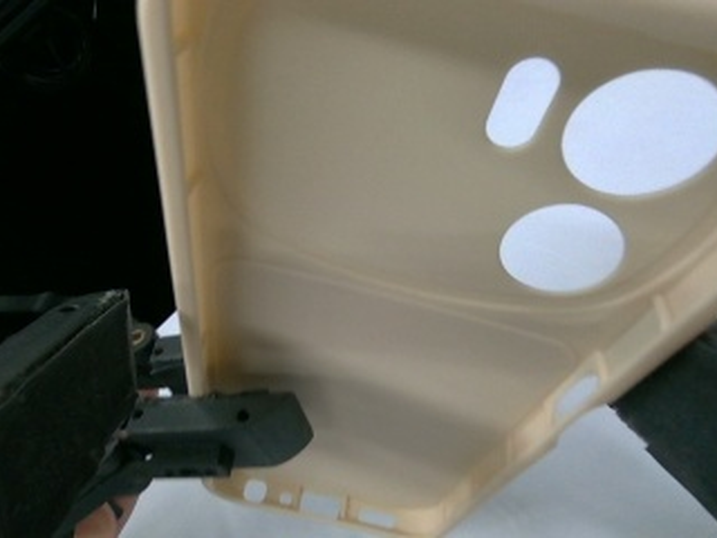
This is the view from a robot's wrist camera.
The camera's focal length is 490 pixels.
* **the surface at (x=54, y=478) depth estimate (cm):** 6.2
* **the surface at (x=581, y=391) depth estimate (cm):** 8.8
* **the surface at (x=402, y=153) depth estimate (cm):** 7.6
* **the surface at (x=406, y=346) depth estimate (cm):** 10.5
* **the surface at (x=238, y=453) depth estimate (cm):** 11.5
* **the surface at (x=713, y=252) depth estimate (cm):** 6.7
